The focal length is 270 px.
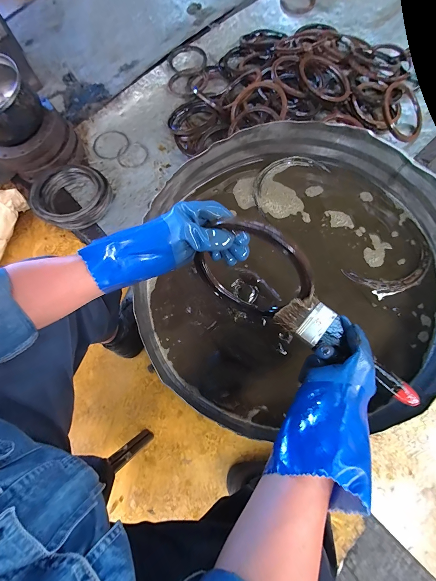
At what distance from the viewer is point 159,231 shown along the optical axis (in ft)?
1.151

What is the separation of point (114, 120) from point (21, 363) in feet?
3.112

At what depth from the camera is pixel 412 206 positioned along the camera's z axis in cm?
53.5

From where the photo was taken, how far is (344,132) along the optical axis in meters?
0.514

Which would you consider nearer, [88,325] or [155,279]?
[88,325]

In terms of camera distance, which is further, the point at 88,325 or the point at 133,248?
the point at 88,325

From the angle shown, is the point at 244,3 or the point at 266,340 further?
the point at 244,3

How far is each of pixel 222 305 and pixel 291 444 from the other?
26.0 cm

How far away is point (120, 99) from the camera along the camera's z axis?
0.970 meters

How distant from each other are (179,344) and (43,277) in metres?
0.244

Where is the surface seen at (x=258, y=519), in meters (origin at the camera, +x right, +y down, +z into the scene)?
(0.039, 0.222, 0.263)

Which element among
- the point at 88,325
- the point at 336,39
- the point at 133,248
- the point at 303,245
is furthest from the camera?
the point at 336,39

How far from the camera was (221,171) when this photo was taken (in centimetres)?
58.1

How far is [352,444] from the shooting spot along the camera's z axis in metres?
0.262

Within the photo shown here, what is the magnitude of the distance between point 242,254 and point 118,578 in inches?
12.75

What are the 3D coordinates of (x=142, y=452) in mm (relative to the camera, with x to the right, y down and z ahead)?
(-198, 428, 713)

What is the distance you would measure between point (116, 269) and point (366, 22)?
160.8 centimetres

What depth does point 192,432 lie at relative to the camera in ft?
2.342

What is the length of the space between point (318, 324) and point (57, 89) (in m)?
1.324

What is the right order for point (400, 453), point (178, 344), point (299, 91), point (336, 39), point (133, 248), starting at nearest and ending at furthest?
1. point (133, 248)
2. point (178, 344)
3. point (400, 453)
4. point (299, 91)
5. point (336, 39)

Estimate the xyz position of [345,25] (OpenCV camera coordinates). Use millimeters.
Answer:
(546, -1138, 1161)

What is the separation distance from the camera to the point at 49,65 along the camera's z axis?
1.139 metres

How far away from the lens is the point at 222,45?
3.600 ft
